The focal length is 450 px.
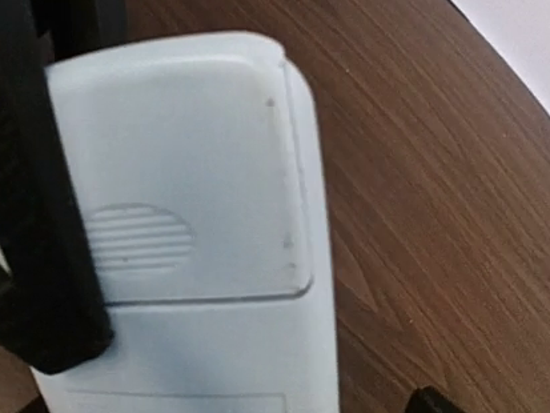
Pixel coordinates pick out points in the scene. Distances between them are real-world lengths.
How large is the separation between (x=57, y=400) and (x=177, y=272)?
0.037 metres

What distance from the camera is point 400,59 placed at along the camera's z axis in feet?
1.382

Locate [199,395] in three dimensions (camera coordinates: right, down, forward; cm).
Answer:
(-1.1, 2.9, 6.6)

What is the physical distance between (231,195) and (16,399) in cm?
19.8

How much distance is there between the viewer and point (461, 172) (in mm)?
388

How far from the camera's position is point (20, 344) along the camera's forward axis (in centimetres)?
6.0

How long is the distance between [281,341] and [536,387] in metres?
0.376

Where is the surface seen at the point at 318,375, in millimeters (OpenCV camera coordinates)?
(7, 25, 65)

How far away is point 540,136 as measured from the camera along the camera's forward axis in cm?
49.4

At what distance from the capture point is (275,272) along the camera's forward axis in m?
0.059

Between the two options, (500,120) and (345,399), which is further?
(500,120)

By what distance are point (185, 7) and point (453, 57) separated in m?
0.311

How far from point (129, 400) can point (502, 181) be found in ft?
1.412

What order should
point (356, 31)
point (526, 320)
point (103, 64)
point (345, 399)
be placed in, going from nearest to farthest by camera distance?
point (103, 64) < point (345, 399) < point (526, 320) < point (356, 31)

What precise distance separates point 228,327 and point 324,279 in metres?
0.015

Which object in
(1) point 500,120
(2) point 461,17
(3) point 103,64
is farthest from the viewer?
(2) point 461,17

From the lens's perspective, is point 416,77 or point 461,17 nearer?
point 416,77

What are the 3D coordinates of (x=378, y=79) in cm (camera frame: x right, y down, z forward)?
(9.5, -11.3, 39.1)

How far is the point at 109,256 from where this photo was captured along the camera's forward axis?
5.9 cm

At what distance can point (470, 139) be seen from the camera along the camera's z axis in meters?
0.417

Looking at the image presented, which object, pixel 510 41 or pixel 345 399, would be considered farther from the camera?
pixel 510 41

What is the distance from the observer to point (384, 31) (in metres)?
0.431

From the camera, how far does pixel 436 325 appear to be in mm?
306
